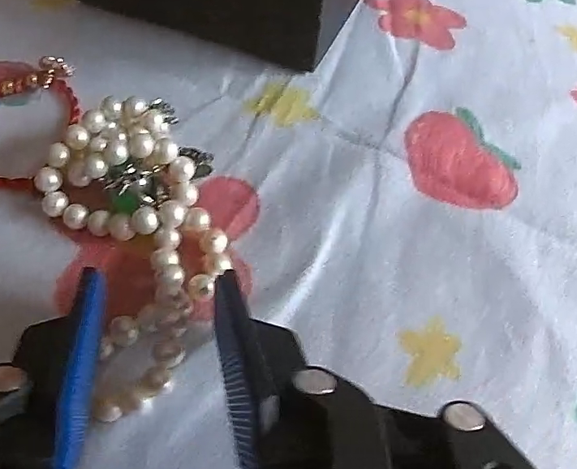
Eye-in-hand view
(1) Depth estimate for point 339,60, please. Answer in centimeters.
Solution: 20.4 cm.
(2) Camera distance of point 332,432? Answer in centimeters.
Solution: 7.4 cm.
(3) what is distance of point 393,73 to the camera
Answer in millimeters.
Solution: 203 mm.
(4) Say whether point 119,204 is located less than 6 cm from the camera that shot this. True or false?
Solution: False.
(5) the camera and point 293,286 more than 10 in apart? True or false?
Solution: False.
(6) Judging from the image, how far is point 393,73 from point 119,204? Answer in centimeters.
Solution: 13.0 cm.
